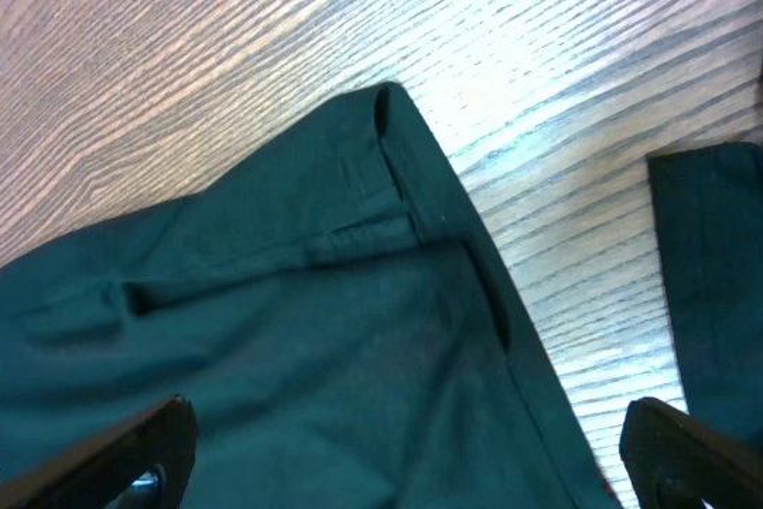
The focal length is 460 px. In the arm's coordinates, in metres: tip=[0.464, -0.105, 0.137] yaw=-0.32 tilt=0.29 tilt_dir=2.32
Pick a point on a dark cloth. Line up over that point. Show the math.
Dark cloth: pixel (759, 212)
Spot straight below the gripper: (483, 245)
Gap right in the picture ~ 0.112 m
Gap up in the picture ~ 0.024 m
Picture right, in the arm's axes = (cos(yaw), sin(yaw)) = (cos(-0.32), sin(-0.32)) = (0.949, -0.315)
Picture up, in the arm's axes = (-sin(yaw), cos(yaw)) = (0.315, 0.949)
Move = gap right * picture right + gap up * picture up = 0.112 * (0.949, -0.315) + 0.024 * (0.315, 0.949) = (0.114, -0.013) m
Goal = tip + move = (0.464, -0.105) + (0.114, -0.013) = (0.578, -0.118) m
Distance to move = sqrt(0.114**2 + (-0.013)**2) = 0.115 m
Lined up before the move (within 0.02 m)? 0.115 >= 0.02, so no
